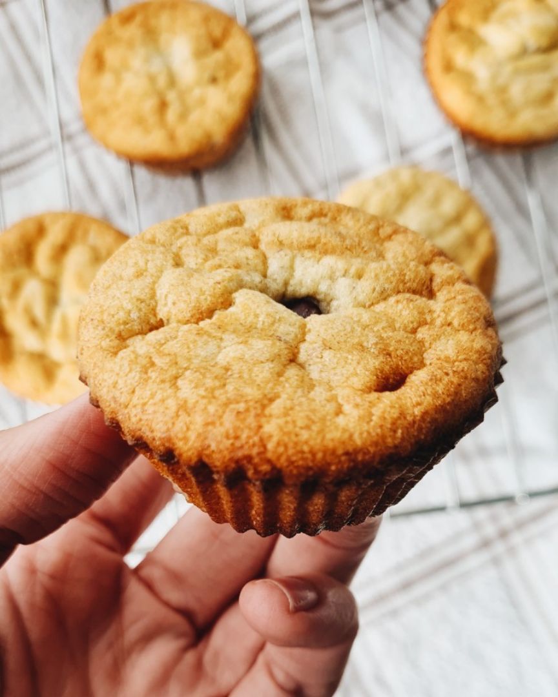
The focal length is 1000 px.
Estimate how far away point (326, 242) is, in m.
0.26
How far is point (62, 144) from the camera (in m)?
0.42
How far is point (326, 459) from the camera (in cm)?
23.0
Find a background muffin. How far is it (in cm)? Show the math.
Pixel: (433, 215)
Edges: (367, 179), (496, 257)
Apparent span = sqrt((496 - 367)**2 + (257 - 179)**2) = 151 px
Physical span ~ 5.8 cm
Depth = focal length * physical span / apparent span = 1000 * 5.8 / 151 = 38.4 cm
